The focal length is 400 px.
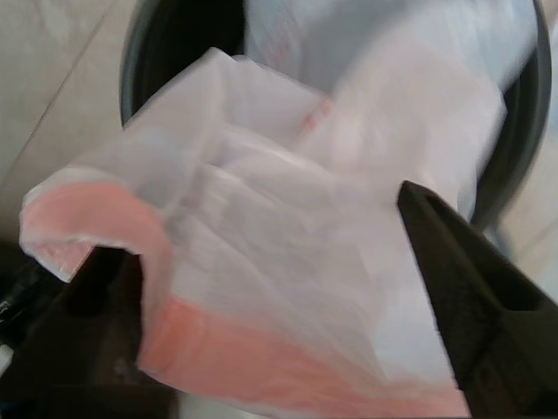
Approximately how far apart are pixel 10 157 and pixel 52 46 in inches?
6.62

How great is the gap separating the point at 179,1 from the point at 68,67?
31.5 centimetres

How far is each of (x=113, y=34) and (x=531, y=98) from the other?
1.452ft

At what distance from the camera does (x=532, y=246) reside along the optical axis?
1.760 feet

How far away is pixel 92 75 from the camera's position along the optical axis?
48.4 cm

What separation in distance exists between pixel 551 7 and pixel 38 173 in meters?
0.650

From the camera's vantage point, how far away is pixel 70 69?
1.586ft

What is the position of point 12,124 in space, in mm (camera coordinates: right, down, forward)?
(-361, -115, 510)

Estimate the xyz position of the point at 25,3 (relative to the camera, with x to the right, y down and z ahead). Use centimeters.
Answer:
(-31.0, -25.2, 46.1)

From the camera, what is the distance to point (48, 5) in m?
0.461

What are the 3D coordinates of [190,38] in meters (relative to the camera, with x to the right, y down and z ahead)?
(-0.063, -0.121, 0.276)

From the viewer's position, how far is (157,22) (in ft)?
0.798

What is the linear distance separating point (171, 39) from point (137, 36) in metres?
0.030

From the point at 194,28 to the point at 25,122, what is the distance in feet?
1.203

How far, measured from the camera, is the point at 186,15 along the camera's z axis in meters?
0.260

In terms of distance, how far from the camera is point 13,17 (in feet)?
1.531

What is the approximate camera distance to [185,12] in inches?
10.14

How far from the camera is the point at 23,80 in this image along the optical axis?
0.491 m
